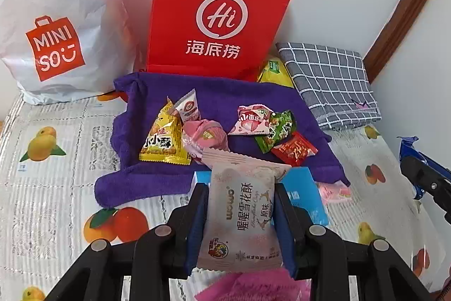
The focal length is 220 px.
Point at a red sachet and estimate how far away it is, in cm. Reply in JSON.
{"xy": [294, 150], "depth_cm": 35.2}
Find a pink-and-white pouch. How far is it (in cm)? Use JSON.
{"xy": [251, 120], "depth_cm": 35.3}
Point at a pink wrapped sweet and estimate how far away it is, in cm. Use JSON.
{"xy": [205, 136], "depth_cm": 25.4}
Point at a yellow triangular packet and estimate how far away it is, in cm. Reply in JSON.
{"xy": [163, 141], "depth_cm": 27.4}
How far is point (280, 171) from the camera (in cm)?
11.6
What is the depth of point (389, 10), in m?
0.492
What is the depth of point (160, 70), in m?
0.361
